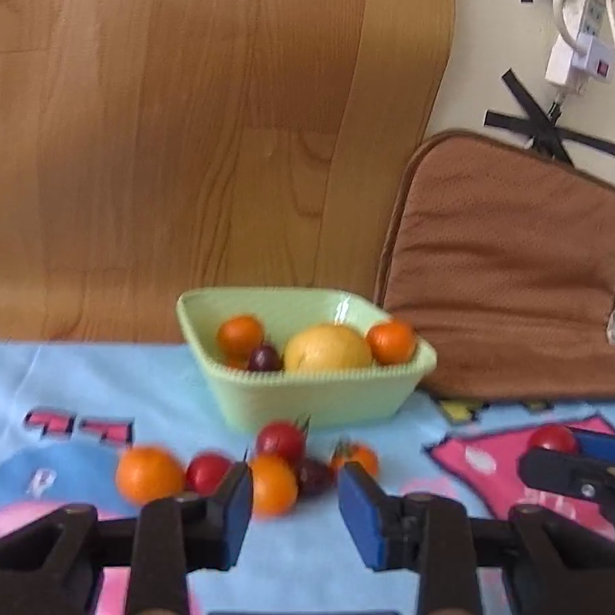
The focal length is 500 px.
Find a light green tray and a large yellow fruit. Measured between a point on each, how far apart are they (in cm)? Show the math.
Light green tray: at (251, 401), depth ≈ 31.2 cm
Large yellow fruit: at (322, 347), depth ≈ 34.1 cm
Difference across the image ≈ 5.7 cm
Depth difference = 34.1 − 31.2 = 2.9 cm
Distance = √(difference across the image² + depth difference²) = √(5.7² + 2.9²) = 6.4 cm
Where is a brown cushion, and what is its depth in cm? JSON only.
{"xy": [508, 247], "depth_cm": 52.0}
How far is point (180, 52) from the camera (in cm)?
35.1
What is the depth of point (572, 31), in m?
0.384
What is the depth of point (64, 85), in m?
0.344
